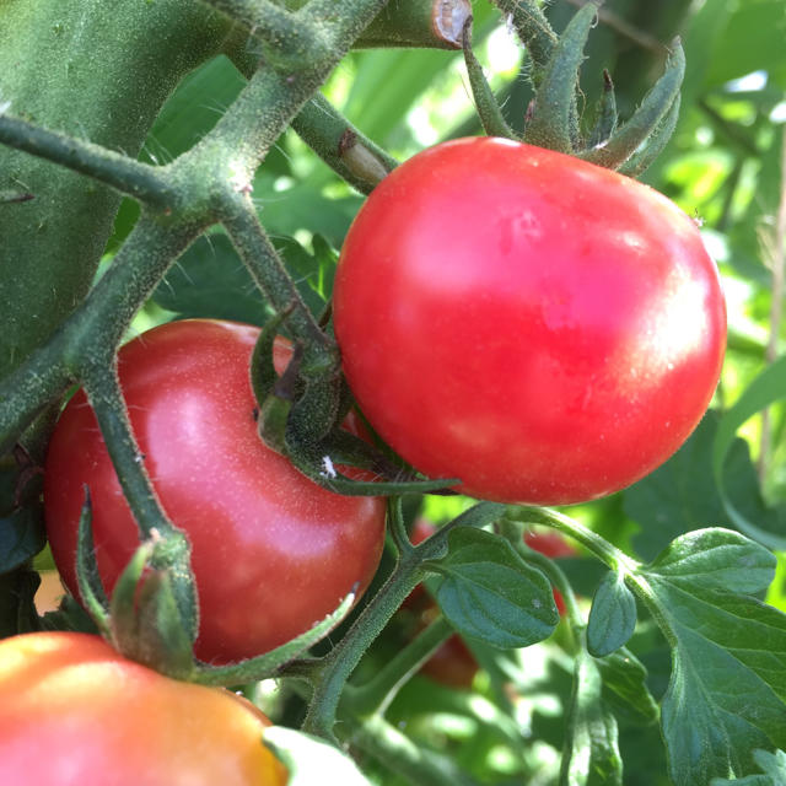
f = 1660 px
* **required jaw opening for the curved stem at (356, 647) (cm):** 0.4
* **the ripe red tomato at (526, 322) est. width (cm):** 6.2
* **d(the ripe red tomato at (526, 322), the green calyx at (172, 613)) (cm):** 6.9
